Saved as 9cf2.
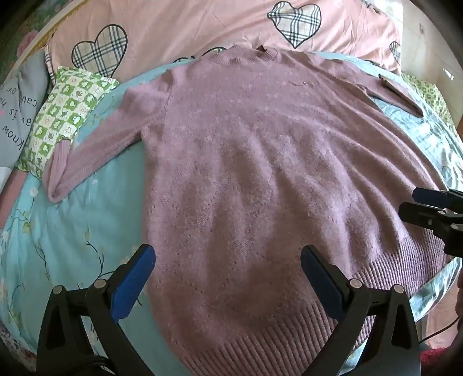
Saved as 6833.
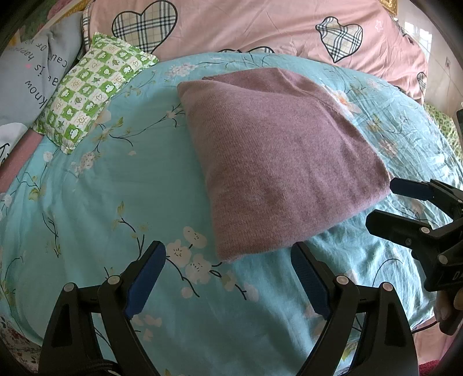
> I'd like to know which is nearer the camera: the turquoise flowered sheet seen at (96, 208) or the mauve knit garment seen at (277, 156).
The mauve knit garment is closer to the camera.
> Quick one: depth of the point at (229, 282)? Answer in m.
It's 0.153 m away.
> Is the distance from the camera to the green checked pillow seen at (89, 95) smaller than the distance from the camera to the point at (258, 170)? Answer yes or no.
No
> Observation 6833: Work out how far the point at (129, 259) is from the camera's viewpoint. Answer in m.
Estimated at 0.167 m.
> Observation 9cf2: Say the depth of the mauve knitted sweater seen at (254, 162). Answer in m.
0.205 m or so.
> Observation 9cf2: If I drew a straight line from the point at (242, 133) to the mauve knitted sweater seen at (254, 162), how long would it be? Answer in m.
I get 0.052 m.
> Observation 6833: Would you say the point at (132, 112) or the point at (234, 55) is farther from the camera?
My answer is the point at (234, 55).
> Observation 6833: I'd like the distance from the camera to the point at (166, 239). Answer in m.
It's roughly 0.180 m from the lens.
